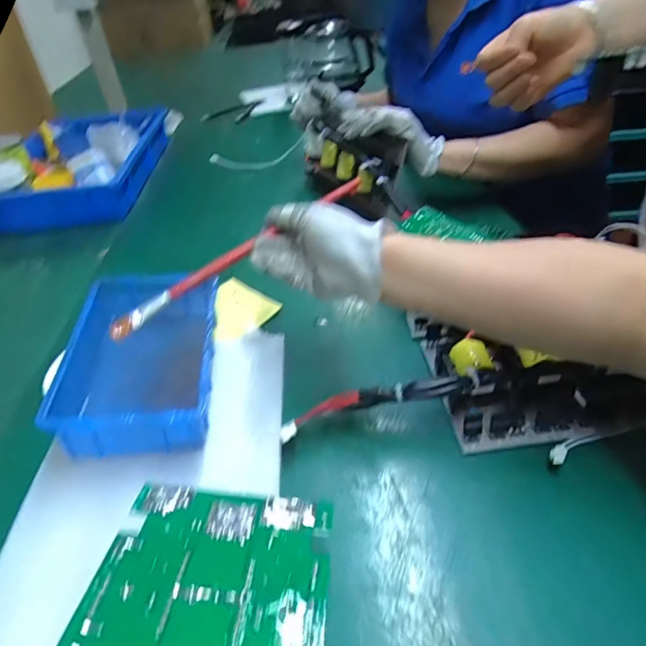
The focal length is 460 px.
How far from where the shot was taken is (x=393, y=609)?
0.328 metres

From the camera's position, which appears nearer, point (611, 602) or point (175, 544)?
point (175, 544)

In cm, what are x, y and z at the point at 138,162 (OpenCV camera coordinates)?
(-35.6, -31.0, 87.1)

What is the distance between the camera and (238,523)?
1.036ft

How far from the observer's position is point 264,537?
0.310 m

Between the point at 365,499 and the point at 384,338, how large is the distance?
0.201 m

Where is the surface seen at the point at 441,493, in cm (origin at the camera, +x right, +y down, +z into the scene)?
(9.7, 13.9, 38.5)

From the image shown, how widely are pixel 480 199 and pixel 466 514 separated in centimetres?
50.2

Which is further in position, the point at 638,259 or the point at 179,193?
the point at 179,193

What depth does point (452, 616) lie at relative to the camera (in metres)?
0.322

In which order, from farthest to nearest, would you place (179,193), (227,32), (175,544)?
(227,32)
(179,193)
(175,544)

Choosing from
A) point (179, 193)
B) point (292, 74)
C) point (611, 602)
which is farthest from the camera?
point (292, 74)

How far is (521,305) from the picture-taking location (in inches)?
13.56

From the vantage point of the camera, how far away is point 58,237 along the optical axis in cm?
79.2

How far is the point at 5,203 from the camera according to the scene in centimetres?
77.1

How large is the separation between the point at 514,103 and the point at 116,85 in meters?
1.188

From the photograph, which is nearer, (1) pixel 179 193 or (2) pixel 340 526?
(2) pixel 340 526

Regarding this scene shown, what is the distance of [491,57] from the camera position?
0.431 metres

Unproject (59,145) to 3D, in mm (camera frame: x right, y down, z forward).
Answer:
(-598, -404, 1023)

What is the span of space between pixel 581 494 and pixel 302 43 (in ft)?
4.063

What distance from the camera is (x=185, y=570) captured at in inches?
11.18

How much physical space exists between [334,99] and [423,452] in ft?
2.284

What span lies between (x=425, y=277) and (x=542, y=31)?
0.290 m
